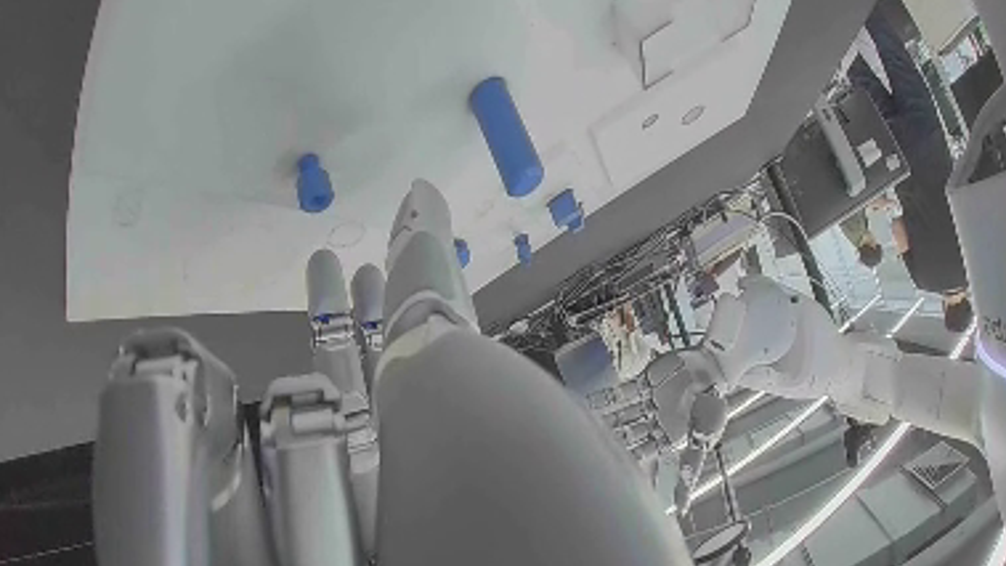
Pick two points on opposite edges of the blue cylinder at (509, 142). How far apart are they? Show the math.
Physical size ≈ 4.2 cm
Edge pixels: (483, 83), (530, 191)
Size in the image = √((530 − 483)² + (191 − 83)²) = 118 px
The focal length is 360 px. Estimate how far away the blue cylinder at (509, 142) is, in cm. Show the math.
Depth = focal length × physical size ÷ size in the image = 360 × 4.2 ÷ 118 = 12.8 cm
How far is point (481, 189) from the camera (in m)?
0.23
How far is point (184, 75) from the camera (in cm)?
7.6
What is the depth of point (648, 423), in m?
0.40
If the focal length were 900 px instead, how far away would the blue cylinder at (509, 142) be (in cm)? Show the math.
Depth = focal length × physical size ÷ size in the image = 900 × 4.2 ÷ 118 = 32.0 cm
